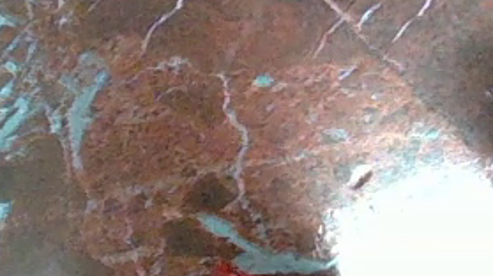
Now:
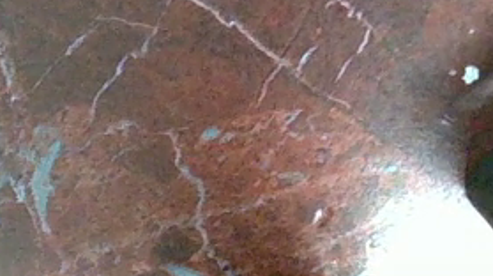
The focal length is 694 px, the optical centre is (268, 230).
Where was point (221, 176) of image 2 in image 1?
[267, 125]
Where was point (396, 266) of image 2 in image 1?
[423, 233]
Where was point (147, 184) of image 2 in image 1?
[191, 127]
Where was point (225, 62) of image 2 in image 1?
[288, 9]
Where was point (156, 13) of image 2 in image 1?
out of view
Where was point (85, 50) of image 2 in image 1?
out of view
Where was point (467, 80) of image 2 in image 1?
out of view
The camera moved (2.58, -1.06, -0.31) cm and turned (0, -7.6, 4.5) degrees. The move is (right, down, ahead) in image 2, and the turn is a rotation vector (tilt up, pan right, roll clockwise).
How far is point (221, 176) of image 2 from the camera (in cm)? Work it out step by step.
In image 1: (267, 125)
Lens distortion: small
Corrected for the turn = (267, 125) rotated by (0, 7.6, -4.5) degrees = (351, 121)
Parallax in x = 351 - 221 = 130 px
Pixels from centre = 351 - 268 = 83 px
Depth = (focal length * move right - pixels from centre * move ahead) / parallax = (694 * 2.58 - 83 * (-0.31)) / 130 = (1790.52 - (-25.73)) / 130 = 1816.25 / 130 = 14.0 cm
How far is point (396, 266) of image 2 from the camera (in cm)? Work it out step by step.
In image 1: (423, 233)
Lens distortion: small
Corrected for the turn = (423, 233) rotated by (0, 7.6, -4.5) degrees = (523, 217)
Parallax in x = 523 - 396 = 127 px
Pixels from centre = 523 - 268 = 255 px
Depth = (focal length * move right - pixels from centre * move ahead) / parallax = (694 * 2.58 - 255 * (-0.31)) / 127 = (1790.52 - (-79.05)) / 127 = 1869.57 / 127 = 14.7 cm
